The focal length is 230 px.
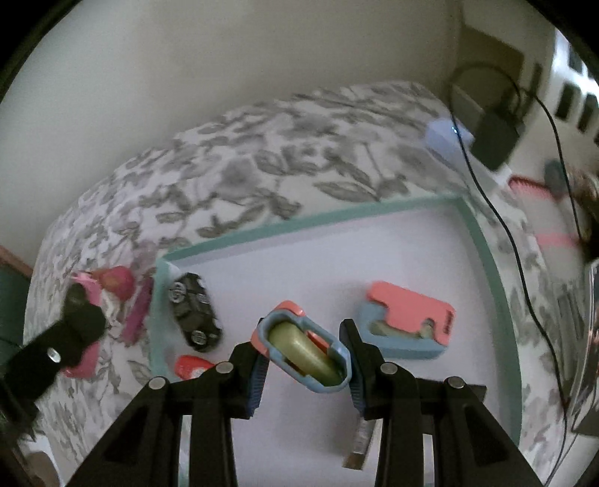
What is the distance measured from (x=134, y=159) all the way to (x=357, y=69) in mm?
488

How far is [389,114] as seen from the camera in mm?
262

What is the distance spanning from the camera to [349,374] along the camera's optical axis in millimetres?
79

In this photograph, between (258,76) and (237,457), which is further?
(258,76)

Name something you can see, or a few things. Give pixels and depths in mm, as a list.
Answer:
- teal-rimmed tray (494, 285): 136 mm
- floral bedspread (262, 161): 250 mm
- blue-and-coral toy (303, 348): 78 mm

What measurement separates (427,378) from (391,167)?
206mm

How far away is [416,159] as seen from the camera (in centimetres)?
22.0

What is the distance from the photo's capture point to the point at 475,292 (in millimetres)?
155

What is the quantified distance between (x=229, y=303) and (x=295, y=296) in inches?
2.33

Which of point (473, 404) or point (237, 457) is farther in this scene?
point (237, 457)

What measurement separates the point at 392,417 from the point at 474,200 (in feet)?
0.769

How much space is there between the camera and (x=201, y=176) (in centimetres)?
26.8

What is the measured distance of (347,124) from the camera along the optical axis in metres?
0.261

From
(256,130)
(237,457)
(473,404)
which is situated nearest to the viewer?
(473,404)

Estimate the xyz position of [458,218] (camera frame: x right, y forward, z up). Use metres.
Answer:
(0.141, 0.173, 0.042)

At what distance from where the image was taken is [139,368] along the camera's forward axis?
0.183 meters

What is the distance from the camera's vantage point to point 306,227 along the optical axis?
18.7cm

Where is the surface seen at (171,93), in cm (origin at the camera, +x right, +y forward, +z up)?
(-25.4, 29.8, 32.8)
